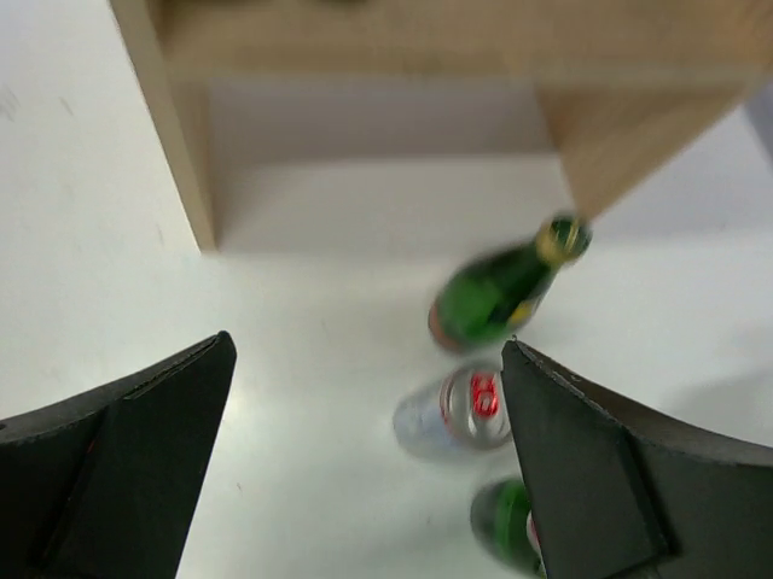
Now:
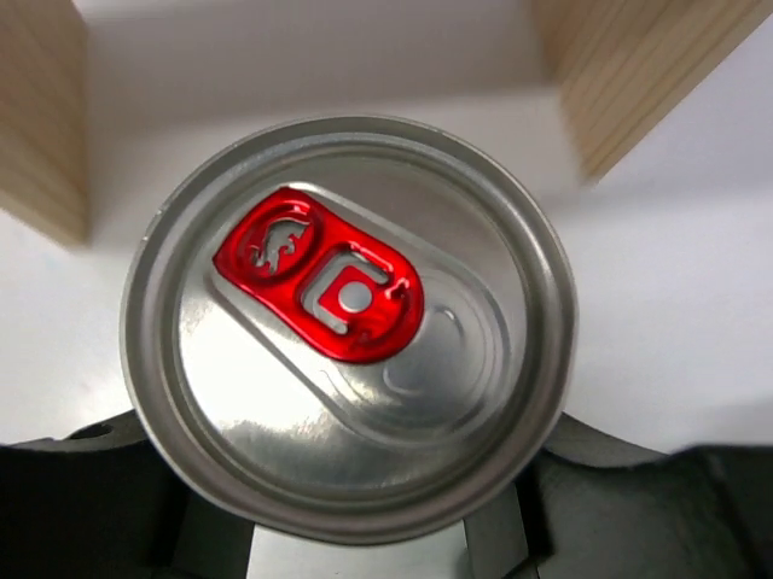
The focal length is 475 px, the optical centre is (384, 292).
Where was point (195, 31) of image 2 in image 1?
[294, 92]
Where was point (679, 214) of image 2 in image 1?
[642, 252]
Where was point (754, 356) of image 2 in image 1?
[693, 354]
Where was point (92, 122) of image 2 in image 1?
[217, 155]
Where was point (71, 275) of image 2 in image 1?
[206, 272]
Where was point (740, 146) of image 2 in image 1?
[680, 208]
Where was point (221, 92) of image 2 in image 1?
[317, 140]
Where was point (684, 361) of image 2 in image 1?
[649, 355]
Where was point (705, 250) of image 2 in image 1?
[660, 279]
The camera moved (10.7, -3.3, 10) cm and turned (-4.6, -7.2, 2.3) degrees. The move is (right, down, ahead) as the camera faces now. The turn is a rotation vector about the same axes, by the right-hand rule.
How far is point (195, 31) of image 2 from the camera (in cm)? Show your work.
Match in image 1: (294, 92)
Lens distortion: small
Without the rotation = (294, 92) rotated by (4.6, 7.2, -2.3) degrees = (344, 52)
Shift in x = 344 - 195 = 149 px
Pixels from centre = 344 - 384 = -40 px
Depth = (focal length · move right - pixels from centre · move ahead) / shift = (475 · 10.7 - (-40) · 10) / 149 = (5082.5 - (-400)) / 149 = 5482.5 / 149 = 36.8 cm
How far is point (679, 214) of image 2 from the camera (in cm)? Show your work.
Match in image 1: (642, 252)
Lens distortion: small
Without the rotation = (642, 252) rotated by (4.6, 7.2, -2.3) degrees = (726, 196)
Shift in x = 726 - 679 = 47 px
Pixels from centre = 726 - 384 = 342 px
Depth = (focal length · move right - pixels from centre · move ahead) / shift = (475 · 10.7 - 342 · 10) / 47 = (5082.5 - 3420) / 47 = 1662.5 / 47 = 35.4 cm
